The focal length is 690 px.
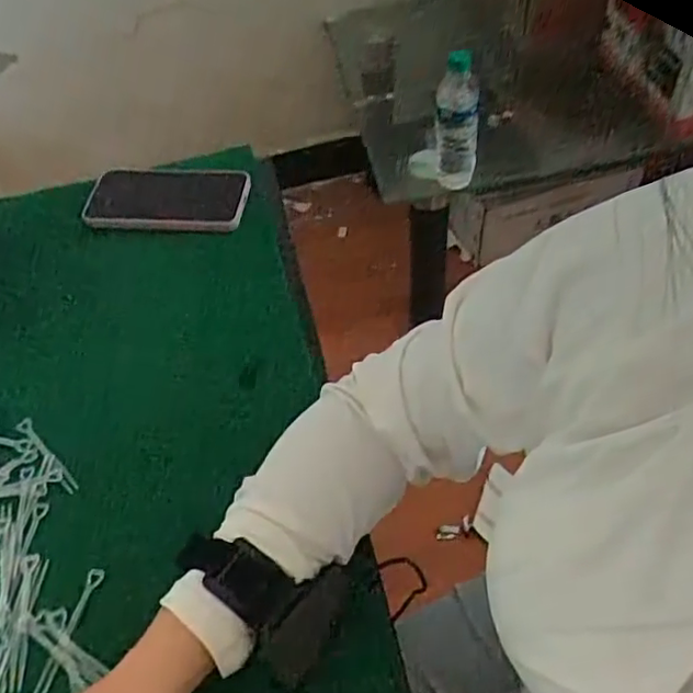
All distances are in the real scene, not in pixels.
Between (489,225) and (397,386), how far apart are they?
42.41 inches

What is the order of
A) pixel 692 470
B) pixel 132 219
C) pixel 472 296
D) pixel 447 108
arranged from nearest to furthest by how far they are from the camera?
pixel 692 470
pixel 472 296
pixel 132 219
pixel 447 108

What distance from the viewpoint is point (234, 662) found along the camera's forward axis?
15.58 inches

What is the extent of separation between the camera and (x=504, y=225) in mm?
1466

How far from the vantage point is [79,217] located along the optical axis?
66.2 centimetres

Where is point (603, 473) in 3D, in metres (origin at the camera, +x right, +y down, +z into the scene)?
(0.110, 0.054, 0.292)

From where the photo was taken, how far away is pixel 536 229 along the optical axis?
1517 mm

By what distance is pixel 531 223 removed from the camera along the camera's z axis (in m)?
1.487

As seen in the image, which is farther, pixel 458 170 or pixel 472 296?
pixel 458 170

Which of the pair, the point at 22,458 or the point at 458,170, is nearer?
the point at 22,458

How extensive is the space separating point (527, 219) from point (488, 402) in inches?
46.78

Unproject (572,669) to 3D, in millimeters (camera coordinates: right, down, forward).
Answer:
(98, 140, 297)

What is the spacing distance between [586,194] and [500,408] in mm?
1220

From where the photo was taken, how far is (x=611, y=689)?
0.923 feet

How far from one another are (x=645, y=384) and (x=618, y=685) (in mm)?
123

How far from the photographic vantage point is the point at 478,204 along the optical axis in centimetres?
137.6

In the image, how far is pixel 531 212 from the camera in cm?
146.1

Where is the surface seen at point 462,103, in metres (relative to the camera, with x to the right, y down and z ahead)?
(0.171, -0.359, 1.011)

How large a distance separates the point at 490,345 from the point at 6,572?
0.363m

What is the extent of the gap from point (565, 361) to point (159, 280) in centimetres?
50.0

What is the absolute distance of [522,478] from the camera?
345mm

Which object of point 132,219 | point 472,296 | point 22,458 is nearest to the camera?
point 472,296

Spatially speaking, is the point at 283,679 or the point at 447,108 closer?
the point at 283,679
